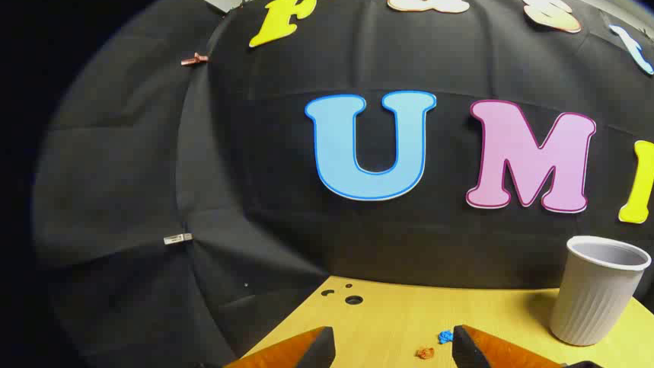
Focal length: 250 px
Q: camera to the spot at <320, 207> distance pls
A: 71.9 centimetres.
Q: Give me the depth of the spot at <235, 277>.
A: 78.6 centimetres.
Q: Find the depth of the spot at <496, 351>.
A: 7.3 centimetres.
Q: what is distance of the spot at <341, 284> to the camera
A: 72.9 centimetres.
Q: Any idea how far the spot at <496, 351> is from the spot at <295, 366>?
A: 10.5 centimetres.
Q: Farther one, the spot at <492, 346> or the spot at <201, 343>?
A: The spot at <201, 343>.
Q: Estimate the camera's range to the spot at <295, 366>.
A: 8.6 centimetres.
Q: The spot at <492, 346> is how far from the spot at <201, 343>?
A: 91.8 centimetres.
